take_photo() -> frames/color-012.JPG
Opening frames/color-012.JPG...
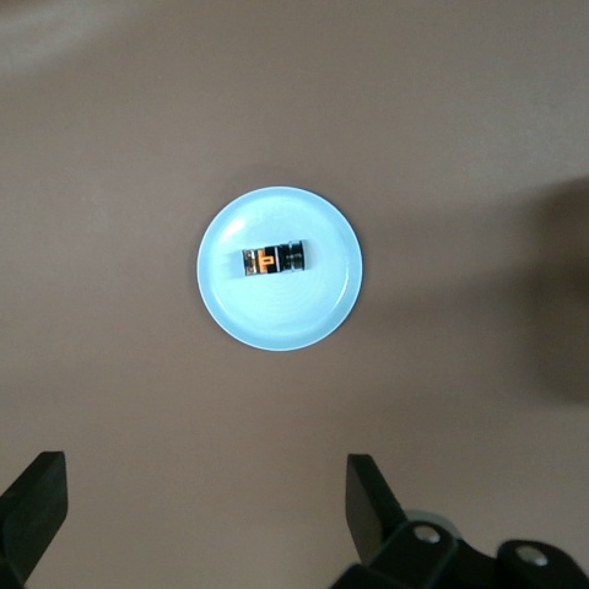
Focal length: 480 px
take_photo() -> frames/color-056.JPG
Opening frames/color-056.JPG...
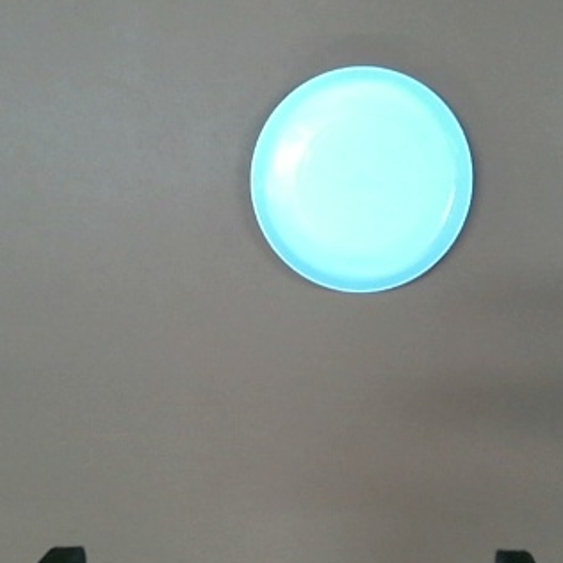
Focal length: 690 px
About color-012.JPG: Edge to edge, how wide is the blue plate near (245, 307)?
19cm.

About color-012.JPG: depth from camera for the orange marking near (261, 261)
52cm.

